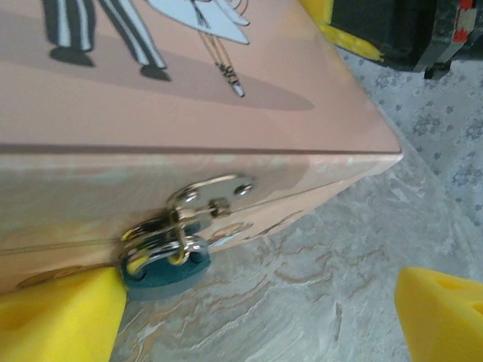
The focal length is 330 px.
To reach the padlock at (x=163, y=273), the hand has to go left.
